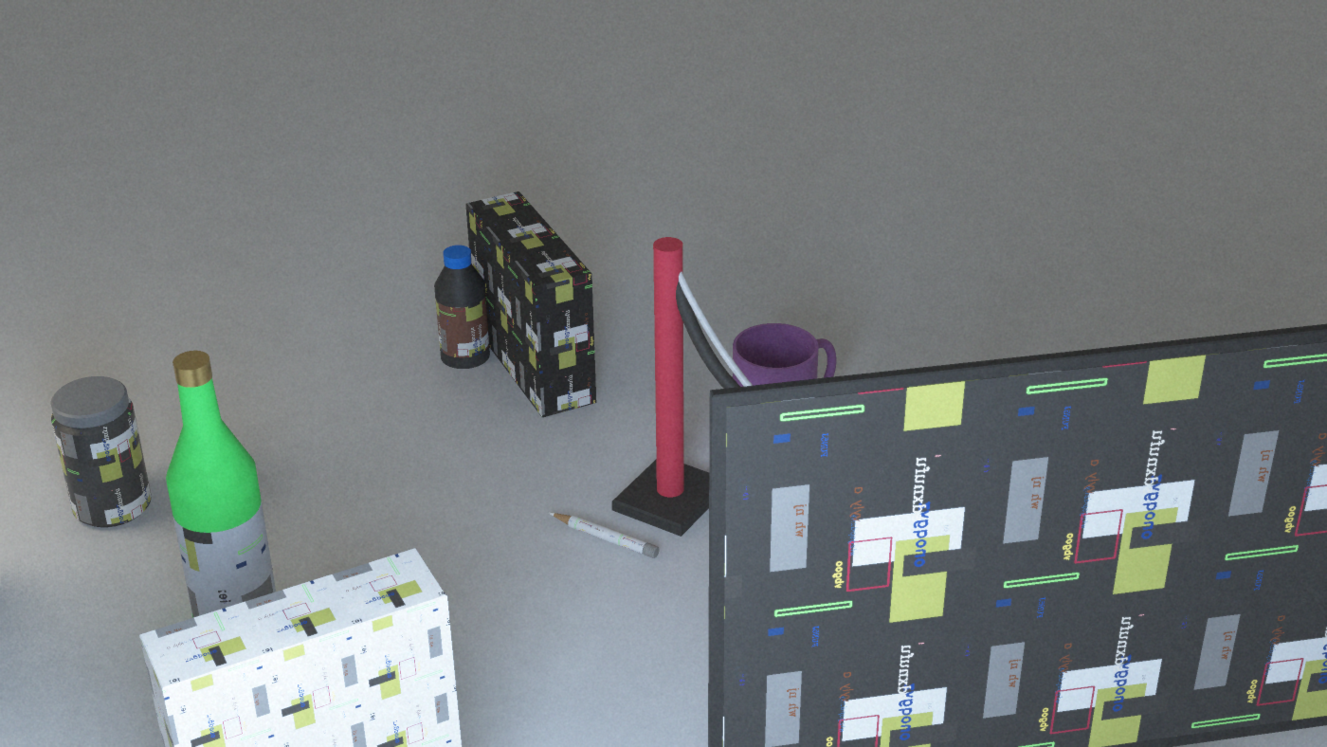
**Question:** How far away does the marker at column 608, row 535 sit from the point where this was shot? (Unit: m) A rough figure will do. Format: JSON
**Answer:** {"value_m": 1.8}

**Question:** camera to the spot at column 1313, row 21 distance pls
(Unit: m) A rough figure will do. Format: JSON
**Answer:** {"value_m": 2.9}

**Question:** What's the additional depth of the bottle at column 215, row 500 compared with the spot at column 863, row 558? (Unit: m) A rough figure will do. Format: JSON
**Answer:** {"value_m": 0.3}

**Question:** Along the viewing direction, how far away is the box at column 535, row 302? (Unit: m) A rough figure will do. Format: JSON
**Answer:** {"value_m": 1.9}

